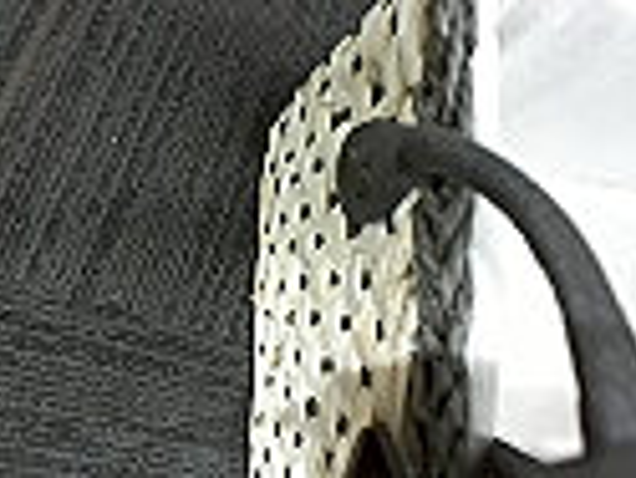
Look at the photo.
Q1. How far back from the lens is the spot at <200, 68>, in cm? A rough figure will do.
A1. ~27 cm

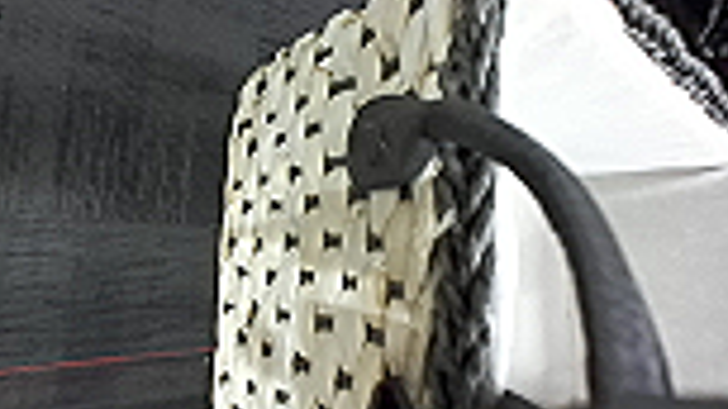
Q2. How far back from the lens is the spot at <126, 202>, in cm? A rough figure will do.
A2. ~59 cm

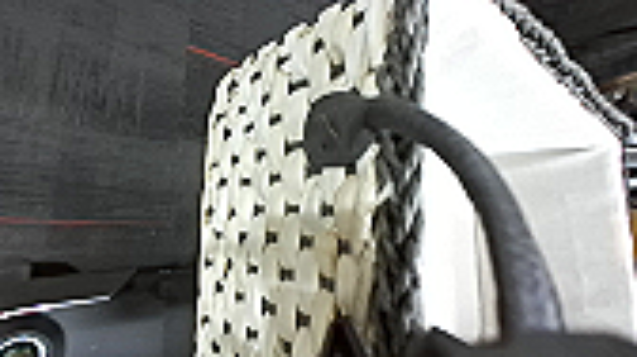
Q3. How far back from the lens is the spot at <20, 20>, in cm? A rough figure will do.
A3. ~64 cm

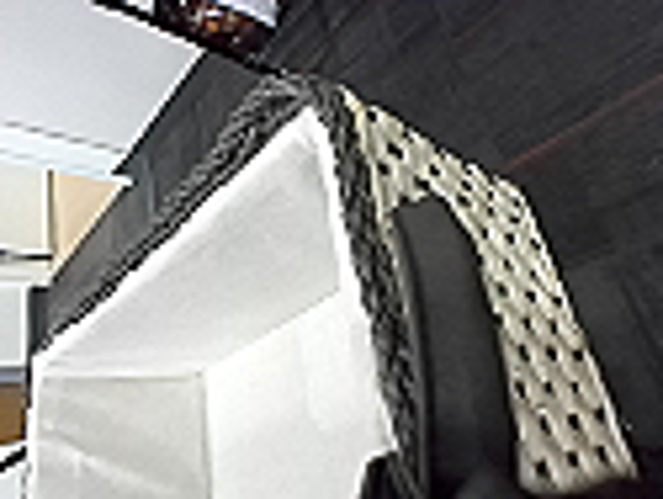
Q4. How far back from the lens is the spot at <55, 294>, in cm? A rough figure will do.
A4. ~304 cm

